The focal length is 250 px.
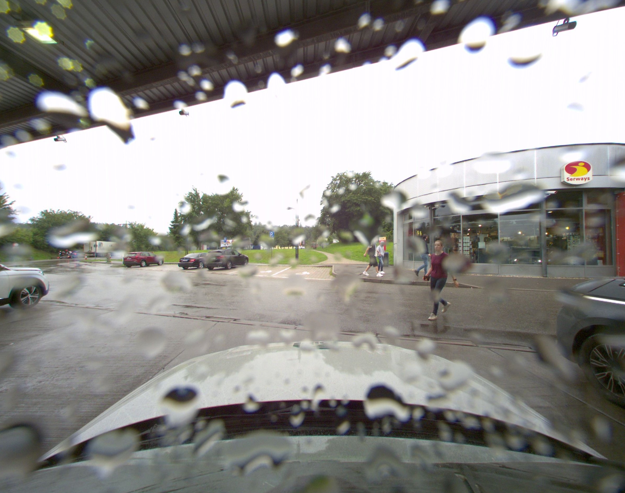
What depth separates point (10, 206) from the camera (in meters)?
41.3

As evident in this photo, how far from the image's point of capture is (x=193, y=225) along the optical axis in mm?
51123

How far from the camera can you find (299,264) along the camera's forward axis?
74.1ft

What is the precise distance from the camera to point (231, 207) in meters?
50.5

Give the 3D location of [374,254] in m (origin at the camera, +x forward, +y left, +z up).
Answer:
(12.08, -2.90, -0.36)

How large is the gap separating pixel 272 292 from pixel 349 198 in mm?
34150

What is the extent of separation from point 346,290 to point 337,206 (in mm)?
33603

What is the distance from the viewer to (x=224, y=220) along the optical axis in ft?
163

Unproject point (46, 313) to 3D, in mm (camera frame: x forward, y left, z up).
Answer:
(6073, 6402, -1601)

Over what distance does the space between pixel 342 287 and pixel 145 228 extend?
260 ft

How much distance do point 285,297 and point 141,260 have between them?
2613 cm

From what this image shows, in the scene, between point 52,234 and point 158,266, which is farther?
point 52,234

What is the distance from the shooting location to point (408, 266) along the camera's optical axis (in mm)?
15998

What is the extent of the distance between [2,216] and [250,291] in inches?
2211

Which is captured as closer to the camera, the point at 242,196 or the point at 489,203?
the point at 489,203

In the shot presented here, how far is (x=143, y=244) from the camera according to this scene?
71416 mm

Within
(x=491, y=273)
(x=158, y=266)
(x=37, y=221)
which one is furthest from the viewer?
(x=37, y=221)

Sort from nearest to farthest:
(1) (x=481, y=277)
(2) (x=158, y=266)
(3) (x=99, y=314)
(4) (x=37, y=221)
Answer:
(3) (x=99, y=314), (1) (x=481, y=277), (2) (x=158, y=266), (4) (x=37, y=221)

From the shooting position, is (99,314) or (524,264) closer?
(99,314)

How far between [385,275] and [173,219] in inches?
1825

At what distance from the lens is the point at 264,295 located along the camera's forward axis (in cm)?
837

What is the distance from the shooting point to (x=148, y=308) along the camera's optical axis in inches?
257

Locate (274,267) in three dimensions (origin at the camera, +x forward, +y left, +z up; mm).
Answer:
(20630, 3088, -1701)
